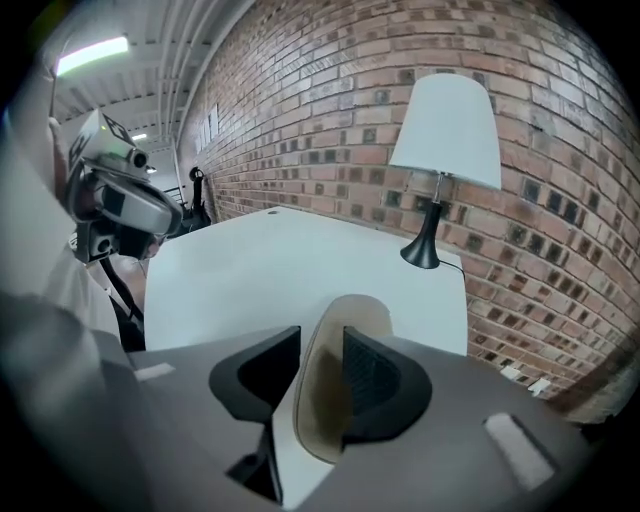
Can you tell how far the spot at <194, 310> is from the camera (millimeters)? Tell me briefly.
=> The spot at <194, 310> appears at a camera distance of 196 mm.
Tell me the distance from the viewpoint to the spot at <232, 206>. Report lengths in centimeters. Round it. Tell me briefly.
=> The spot at <232, 206> sits 126 cm from the camera.
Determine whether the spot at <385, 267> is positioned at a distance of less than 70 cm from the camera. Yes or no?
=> yes
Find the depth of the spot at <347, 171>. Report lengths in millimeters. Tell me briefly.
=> The spot at <347, 171> has a depth from the camera of 469 mm.
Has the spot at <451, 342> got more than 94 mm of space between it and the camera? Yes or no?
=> yes
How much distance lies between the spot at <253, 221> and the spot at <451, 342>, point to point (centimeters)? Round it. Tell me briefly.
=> From the spot at <253, 221> to the spot at <451, 342> it is 65 cm.
